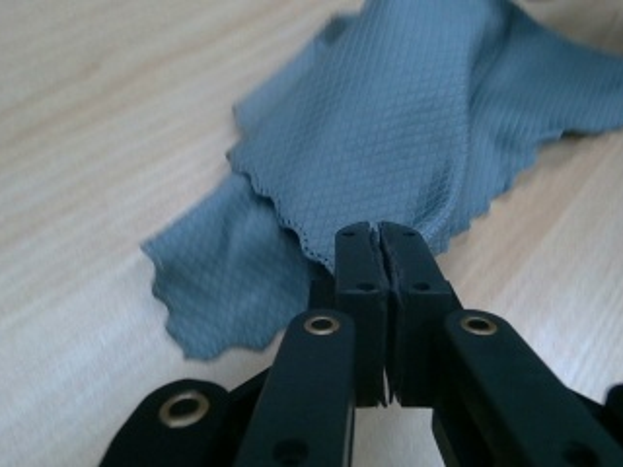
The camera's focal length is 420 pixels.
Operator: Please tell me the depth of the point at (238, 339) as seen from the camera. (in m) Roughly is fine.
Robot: around 0.11 m
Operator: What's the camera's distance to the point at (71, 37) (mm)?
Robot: around 184 mm
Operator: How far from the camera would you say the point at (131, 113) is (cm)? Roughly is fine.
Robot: around 17 cm
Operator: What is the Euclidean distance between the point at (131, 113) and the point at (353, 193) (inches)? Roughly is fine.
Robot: around 4 in
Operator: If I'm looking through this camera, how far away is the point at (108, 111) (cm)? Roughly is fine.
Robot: around 17 cm
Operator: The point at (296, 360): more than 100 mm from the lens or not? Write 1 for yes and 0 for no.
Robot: 0
